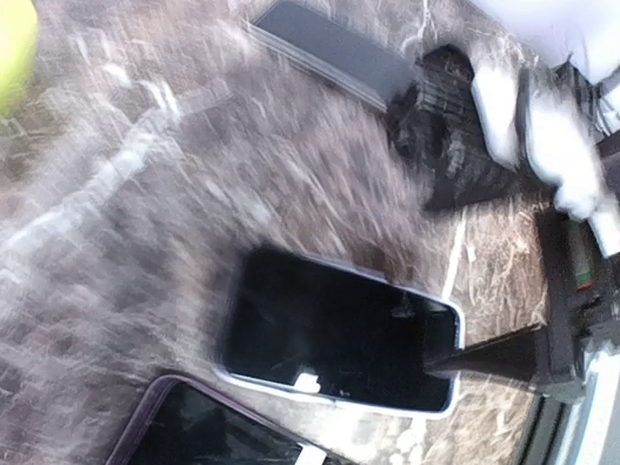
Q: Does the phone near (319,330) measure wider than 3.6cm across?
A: yes
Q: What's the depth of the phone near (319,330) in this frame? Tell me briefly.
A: The range from the camera to the phone near (319,330) is 21.3cm.
